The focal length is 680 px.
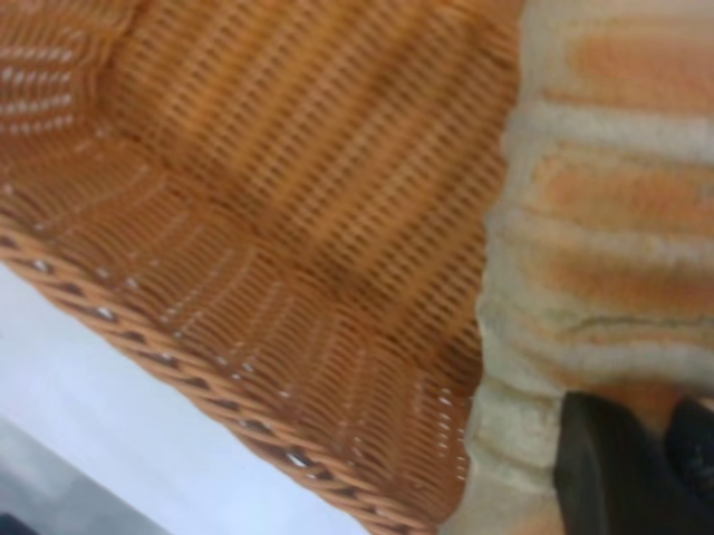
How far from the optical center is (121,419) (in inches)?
12.93

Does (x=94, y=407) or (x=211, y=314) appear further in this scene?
(x=94, y=407)

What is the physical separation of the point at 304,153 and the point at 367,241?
0.047 m

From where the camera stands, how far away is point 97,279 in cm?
22.7

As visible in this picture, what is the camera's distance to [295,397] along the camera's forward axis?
248mm

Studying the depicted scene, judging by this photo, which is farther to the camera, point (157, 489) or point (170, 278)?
point (157, 489)

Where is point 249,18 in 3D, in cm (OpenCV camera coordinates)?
(-4.2, -10.5, 28.1)

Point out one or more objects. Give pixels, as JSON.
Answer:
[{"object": "bread", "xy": [608, 223]}]

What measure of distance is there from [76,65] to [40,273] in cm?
9.9

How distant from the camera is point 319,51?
28.2 centimetres

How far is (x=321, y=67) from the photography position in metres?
0.283

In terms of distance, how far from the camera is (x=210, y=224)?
285 mm

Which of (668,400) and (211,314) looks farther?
(211,314)

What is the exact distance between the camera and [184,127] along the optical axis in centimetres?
29.0

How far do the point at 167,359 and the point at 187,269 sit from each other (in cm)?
4.2

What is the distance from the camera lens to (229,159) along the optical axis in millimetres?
292

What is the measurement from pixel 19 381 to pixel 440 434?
7.92 inches

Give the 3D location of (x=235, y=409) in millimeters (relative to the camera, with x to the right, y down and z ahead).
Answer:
(-40, 47, 235)
